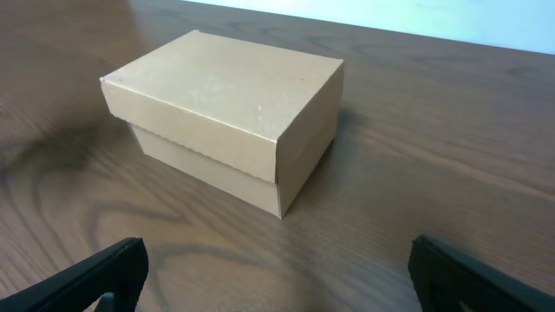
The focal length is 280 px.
In this image, the depth of the box near 226,102 is roughly 225 mm.
Relative to the end effector, the box near 226,102 falls on the left.
